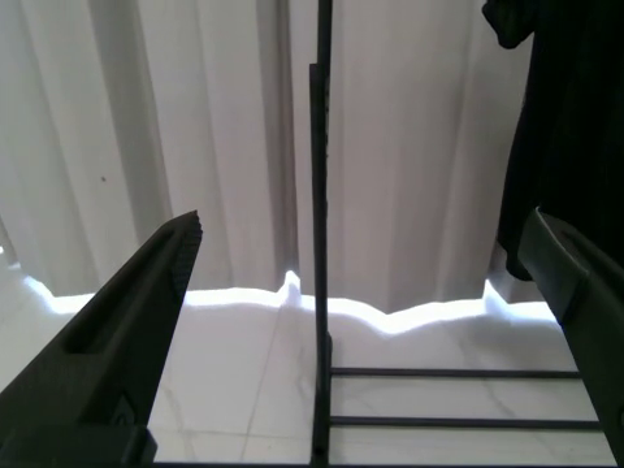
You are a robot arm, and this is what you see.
Input: What's the depth of point (403, 60) in this frame?
(A) 421 millimeters (B) 89 millimeters (C) 915 millimeters (D) 194 millimeters
Output: C
Input: Estimate how far from the lens point (150, 178) is.
(A) 1102 millimeters (B) 532 millimeters
Output: A
Input: What distance separates point (221, 388) from the camera?
(A) 1963 millimeters (B) 991 millimeters
Output: B
Input: What's the depth to point (397, 302)?
(A) 1175 millimeters (B) 3654 millimeters (C) 2072 millimeters (D) 666 millimeters
Output: A
Input: Distance of point (251, 113) from camera < 600 millimeters?
(A) Yes (B) No
Output: B
Input: What distance is point (412, 277) from the camera at?
(A) 1147 millimeters (B) 611 millimeters
Output: A
Input: Checking: how far is point (46, 165) from my camera right now?
(A) 1060 millimeters (B) 725 millimeters
Output: A
